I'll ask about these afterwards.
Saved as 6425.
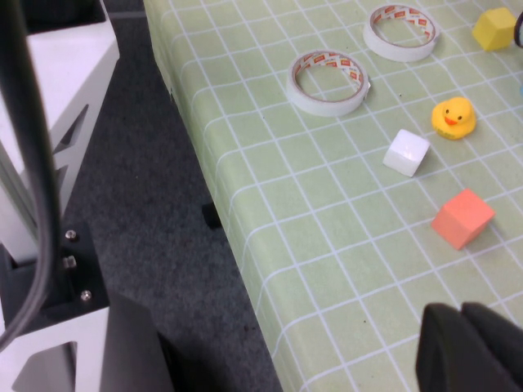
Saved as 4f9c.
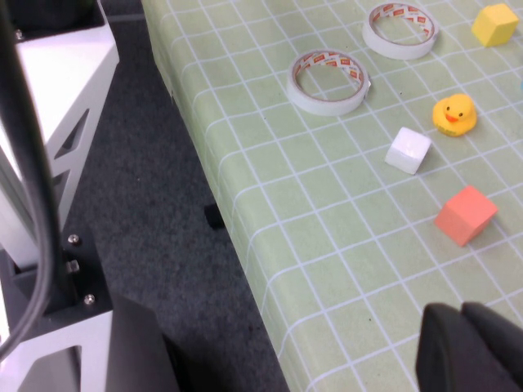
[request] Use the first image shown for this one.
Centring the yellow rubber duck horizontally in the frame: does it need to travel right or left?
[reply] left
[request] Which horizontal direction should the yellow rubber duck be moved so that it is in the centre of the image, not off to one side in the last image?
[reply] left
